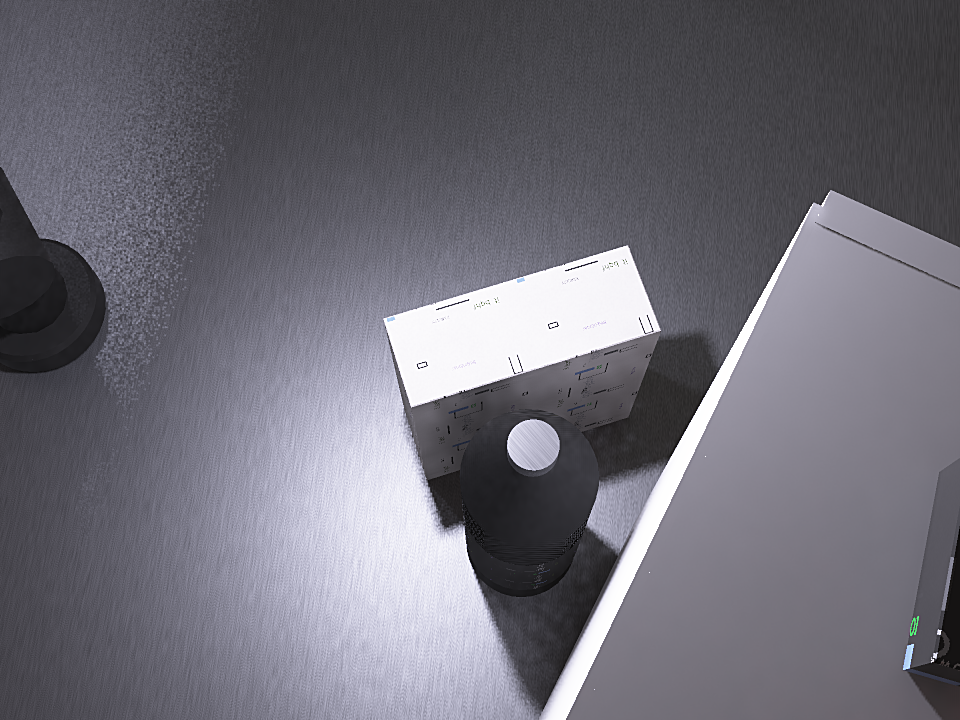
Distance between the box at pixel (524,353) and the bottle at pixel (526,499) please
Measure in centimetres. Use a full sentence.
The box at pixel (524,353) and the bottle at pixel (526,499) sit about 12.4cm from each other.
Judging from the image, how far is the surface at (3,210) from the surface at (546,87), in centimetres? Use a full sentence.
Going straight from the surface at (3,210) to the surface at (546,87) covers 48.6cm.
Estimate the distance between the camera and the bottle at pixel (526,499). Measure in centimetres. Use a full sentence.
The z-distance from the camera to the bottle at pixel (526,499) is 75.3cm.
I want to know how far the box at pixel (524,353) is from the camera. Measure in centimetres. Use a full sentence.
As far as I can tell, the box at pixel (524,353) is 84.2cm from the camera.
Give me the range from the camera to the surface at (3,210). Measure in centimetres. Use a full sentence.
The depth at the surface at (3,210) is 92.1cm.
